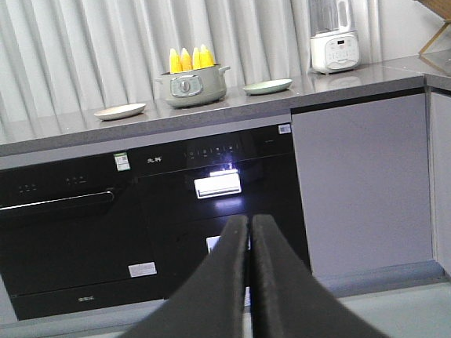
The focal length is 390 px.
**Question:** Can you tell whether the pot is broader than 1 foot? Write 1 for yes and 0 for no.
**Answer:** 0

**Question:** So how far away from us is the pot in this picture? No need to be exact. Use a full sentence.
**Answer:** The pot appears at a camera distance of 5 feet.

